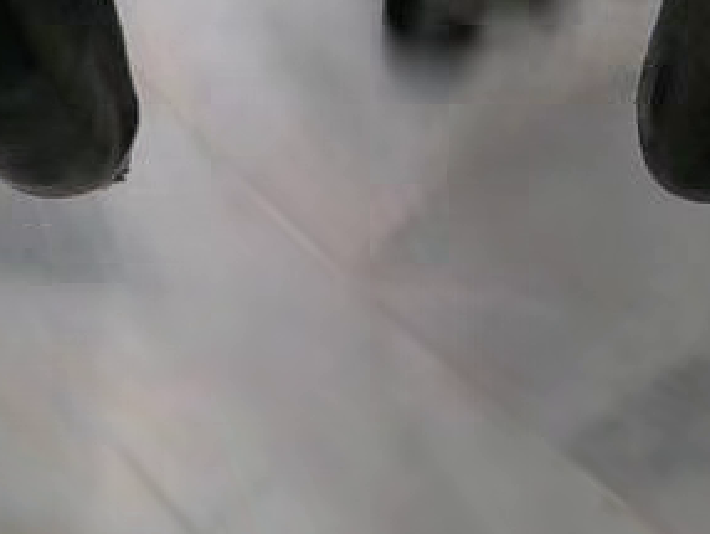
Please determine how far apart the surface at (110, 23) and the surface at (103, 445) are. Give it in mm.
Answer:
About 559 mm.
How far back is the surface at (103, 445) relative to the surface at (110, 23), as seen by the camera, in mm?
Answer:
About 526 mm.
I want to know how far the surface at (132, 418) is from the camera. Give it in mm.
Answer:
About 616 mm.
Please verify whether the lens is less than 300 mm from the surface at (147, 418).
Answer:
No.
